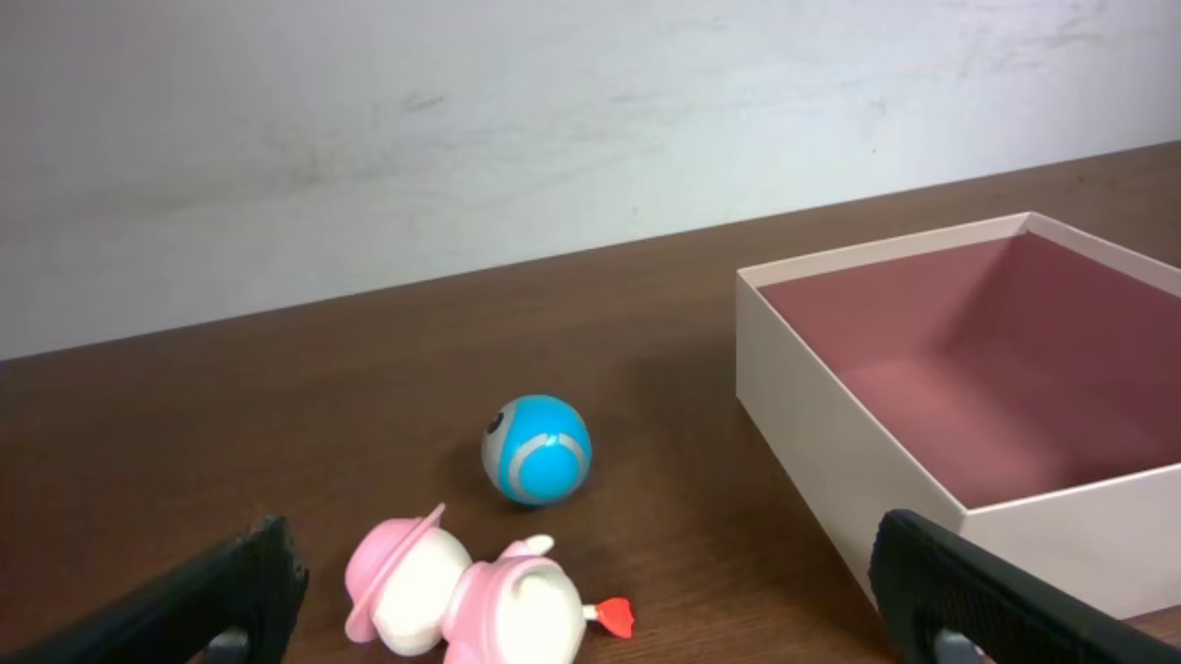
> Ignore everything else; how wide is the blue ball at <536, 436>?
5.6 cm.
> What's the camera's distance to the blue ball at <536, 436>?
30.4 cm.
